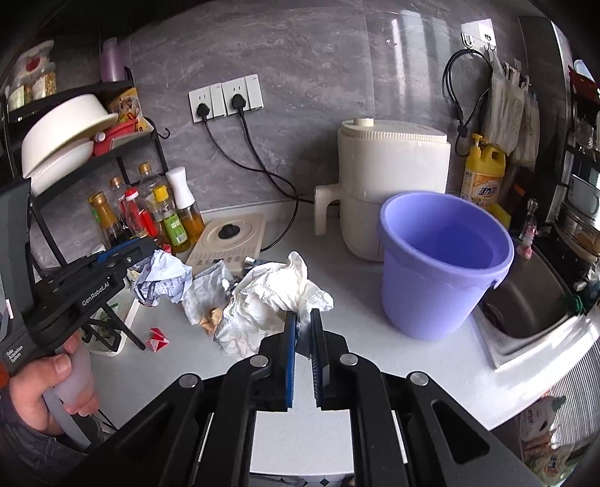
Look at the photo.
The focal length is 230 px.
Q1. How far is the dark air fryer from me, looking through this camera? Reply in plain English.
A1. The camera can't see the dark air fryer from here.

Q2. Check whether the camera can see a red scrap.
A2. yes

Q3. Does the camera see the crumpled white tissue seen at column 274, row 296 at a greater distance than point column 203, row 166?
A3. no

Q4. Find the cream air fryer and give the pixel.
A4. column 390, row 180

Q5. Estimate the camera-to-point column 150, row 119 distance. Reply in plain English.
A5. That's 0.415 metres.

